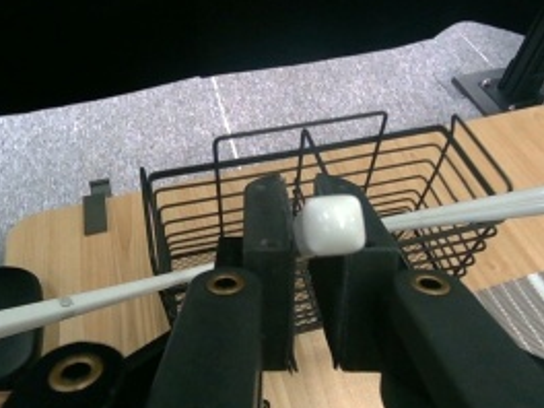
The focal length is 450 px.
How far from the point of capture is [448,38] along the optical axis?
1.710 metres

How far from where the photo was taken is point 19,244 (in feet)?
1.271

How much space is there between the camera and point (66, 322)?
0.346m

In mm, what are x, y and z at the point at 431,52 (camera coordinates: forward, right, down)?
(1649, 589, -561)

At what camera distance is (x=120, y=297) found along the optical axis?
19.1 cm

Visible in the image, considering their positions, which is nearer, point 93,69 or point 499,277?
point 499,277

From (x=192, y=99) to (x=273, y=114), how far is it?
10.74 inches

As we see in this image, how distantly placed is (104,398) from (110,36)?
44.85 inches

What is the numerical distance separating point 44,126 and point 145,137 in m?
0.332

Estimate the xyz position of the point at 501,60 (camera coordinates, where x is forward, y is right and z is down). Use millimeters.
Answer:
(1635, 839, -525)

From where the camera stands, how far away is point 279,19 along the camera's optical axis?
3.809 feet

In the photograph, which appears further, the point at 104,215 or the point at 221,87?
the point at 221,87

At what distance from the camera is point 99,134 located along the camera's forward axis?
1.359 metres

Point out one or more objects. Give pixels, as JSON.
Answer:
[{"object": "wire basket", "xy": [398, 174]}]

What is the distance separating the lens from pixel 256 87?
1.504m

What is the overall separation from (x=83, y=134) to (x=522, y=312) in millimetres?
1301

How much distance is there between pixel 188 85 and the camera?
1.503 metres

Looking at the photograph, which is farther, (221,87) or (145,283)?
(221,87)
